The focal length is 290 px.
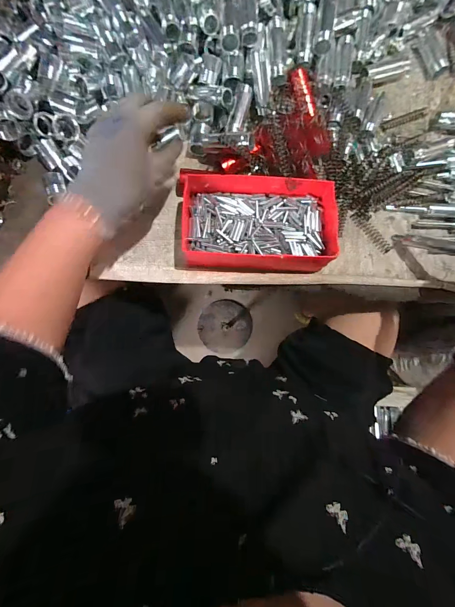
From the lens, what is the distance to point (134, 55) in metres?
0.394

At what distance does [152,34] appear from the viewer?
39.0cm

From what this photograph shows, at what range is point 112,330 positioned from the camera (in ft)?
1.462

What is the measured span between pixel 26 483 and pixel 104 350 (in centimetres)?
21.0

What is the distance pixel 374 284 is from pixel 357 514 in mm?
280

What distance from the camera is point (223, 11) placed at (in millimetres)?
375

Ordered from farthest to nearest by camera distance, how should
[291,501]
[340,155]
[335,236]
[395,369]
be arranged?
[395,369]
[340,155]
[335,236]
[291,501]

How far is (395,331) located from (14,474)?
535 millimetres

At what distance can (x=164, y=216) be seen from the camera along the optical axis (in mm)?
406

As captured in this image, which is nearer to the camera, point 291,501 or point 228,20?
point 291,501

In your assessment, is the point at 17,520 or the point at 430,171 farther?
the point at 430,171

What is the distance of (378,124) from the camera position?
0.426 meters

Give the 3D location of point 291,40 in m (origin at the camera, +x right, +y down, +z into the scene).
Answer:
(0.090, -0.371, 0.408)

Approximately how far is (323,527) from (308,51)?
54.3 centimetres

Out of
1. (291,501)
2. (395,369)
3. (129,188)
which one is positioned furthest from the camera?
(395,369)

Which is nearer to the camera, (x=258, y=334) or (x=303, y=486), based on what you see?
(x=303, y=486)

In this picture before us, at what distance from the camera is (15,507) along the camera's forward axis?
23.9 cm

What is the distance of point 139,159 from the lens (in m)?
0.283

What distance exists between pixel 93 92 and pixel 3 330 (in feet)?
1.094

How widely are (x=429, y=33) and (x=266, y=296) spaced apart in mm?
668

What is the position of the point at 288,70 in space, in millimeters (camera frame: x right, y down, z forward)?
(83, -316, 393)

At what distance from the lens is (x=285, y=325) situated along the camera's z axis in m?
0.950

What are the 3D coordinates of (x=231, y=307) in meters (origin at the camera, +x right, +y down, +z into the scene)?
(0.015, 0.013, 0.973)
